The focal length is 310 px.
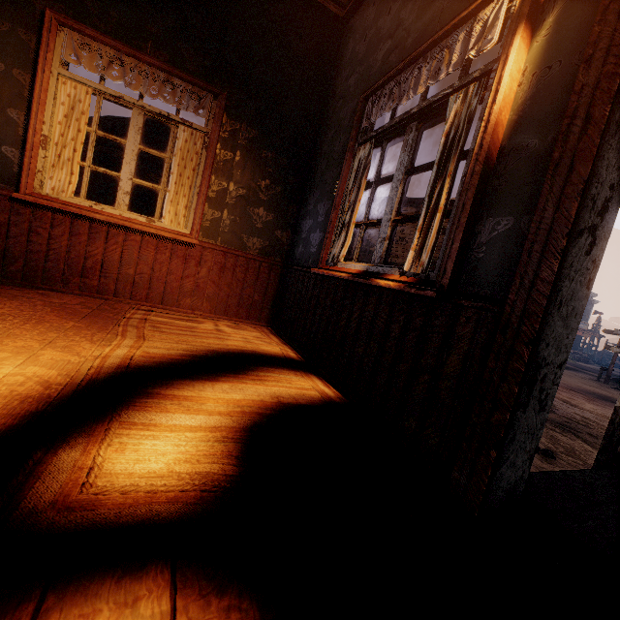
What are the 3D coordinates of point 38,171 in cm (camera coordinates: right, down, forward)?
(-253, -128, 288)

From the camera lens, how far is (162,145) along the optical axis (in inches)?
1891

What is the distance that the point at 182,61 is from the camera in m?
3.18

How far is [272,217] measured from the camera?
12.5ft

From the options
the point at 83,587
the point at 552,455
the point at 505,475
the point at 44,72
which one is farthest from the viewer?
the point at 552,455

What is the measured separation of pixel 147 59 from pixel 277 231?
205 centimetres

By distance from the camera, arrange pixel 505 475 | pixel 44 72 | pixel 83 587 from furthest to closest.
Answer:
pixel 44 72
pixel 505 475
pixel 83 587

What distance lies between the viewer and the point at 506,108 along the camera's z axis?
1468 mm

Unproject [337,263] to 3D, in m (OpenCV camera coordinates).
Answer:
(0.24, -0.41, 2.67)

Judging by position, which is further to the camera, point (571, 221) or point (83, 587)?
point (571, 221)

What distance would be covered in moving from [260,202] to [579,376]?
23.0 m

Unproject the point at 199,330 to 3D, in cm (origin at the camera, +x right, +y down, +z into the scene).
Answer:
(-101, 19, 283)

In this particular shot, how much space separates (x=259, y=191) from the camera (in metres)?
3.71

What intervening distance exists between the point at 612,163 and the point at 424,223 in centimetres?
80

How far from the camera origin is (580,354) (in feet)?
117

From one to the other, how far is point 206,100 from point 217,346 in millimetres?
2642

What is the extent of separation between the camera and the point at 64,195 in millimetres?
2971

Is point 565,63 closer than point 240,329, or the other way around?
point 565,63

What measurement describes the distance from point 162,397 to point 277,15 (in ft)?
13.7

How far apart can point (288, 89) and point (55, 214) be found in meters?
2.82

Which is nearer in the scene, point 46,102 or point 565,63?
point 565,63

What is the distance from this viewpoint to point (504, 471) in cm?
125

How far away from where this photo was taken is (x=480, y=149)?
1.49 metres
